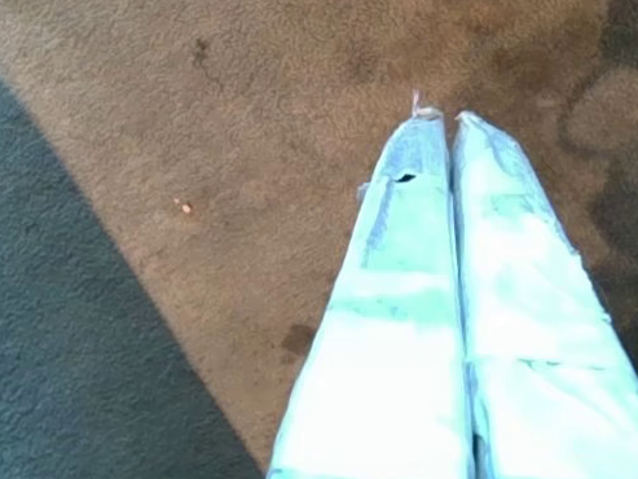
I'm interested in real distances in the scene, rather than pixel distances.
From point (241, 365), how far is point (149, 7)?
22.8 cm

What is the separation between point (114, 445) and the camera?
0.570 metres

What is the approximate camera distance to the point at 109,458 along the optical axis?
0.573 meters

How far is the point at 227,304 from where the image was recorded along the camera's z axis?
21.01 inches

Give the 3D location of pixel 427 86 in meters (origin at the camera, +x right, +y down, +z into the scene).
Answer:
(0.063, -0.089, 0.483)

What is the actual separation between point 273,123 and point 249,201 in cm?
5.0

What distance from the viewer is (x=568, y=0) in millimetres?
461

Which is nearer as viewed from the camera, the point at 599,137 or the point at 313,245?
the point at 599,137

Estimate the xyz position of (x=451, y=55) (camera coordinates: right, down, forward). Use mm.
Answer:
(76, -106, 476)

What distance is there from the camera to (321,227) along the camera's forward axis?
1.686 ft

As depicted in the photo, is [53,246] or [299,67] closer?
[299,67]

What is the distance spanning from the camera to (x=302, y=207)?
0.511m

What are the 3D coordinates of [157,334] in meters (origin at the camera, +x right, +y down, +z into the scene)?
(-0.102, 0.060, 0.544)

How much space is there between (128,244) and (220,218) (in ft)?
0.197

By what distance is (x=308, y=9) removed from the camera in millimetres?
476

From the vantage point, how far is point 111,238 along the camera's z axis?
52.7cm

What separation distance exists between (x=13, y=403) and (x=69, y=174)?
0.161 meters

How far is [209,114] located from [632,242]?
265 millimetres

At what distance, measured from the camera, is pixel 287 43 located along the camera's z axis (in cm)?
48.3

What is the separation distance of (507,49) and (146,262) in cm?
25.4
